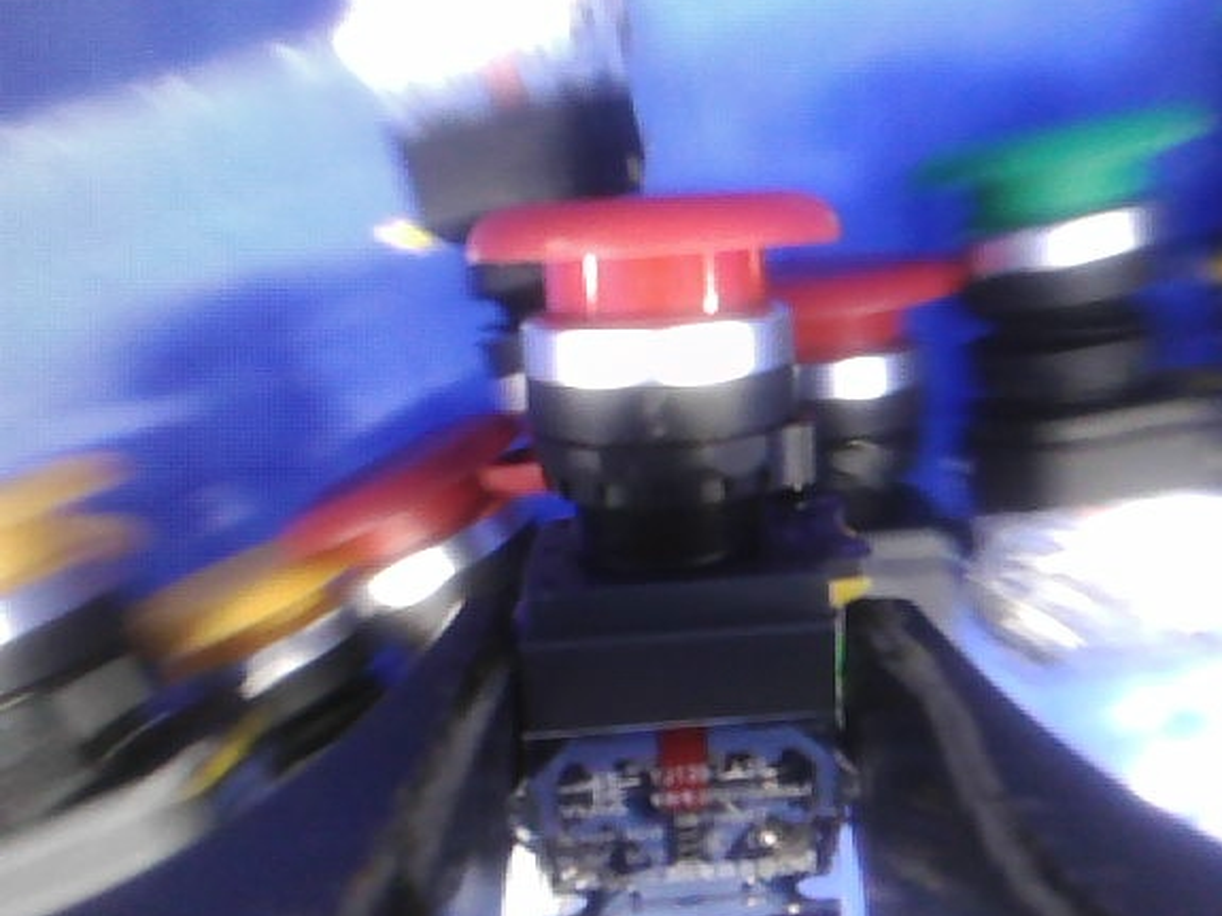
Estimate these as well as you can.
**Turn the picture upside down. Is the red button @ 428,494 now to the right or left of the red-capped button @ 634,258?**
right

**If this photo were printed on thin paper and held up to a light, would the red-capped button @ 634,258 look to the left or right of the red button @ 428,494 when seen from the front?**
right

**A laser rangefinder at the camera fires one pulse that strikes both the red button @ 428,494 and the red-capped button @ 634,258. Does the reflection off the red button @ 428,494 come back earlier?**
no

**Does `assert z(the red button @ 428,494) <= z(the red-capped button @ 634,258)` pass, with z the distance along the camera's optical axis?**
no

